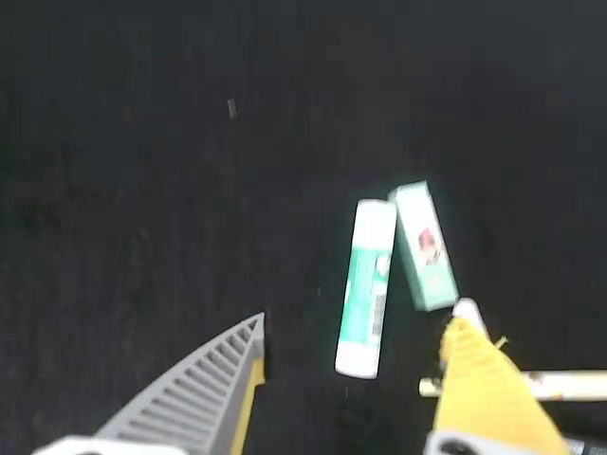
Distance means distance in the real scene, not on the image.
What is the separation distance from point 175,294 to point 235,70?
0.117 m

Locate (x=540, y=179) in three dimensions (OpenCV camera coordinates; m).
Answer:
(0.132, -0.023, 0.233)

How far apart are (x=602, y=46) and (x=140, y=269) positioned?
282 mm

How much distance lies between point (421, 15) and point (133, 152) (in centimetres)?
16.9

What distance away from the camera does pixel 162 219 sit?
0.697ft

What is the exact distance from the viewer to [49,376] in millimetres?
205

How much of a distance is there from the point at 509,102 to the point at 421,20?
6.5 cm

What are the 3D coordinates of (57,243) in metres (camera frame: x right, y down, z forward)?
(-0.113, 0.010, 0.207)

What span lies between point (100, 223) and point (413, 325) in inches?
6.47

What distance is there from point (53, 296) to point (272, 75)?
0.501ft

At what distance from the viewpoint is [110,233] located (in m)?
0.210

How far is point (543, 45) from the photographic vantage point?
241mm

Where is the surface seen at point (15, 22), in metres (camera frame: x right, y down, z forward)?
(-0.138, -0.099, 0.214)

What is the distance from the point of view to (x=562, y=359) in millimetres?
228

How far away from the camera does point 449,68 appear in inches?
9.20

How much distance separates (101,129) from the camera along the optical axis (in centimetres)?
21.3

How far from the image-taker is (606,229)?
235 mm

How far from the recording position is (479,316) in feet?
0.730
